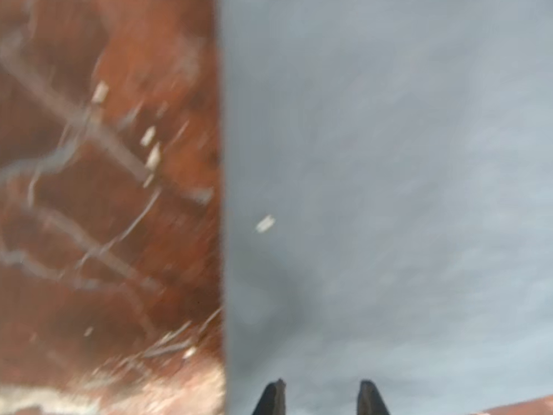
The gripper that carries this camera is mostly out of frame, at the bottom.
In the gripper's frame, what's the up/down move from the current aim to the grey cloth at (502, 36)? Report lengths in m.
0.07 up

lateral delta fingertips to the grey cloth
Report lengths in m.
0.06 right

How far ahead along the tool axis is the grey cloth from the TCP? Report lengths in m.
0.07

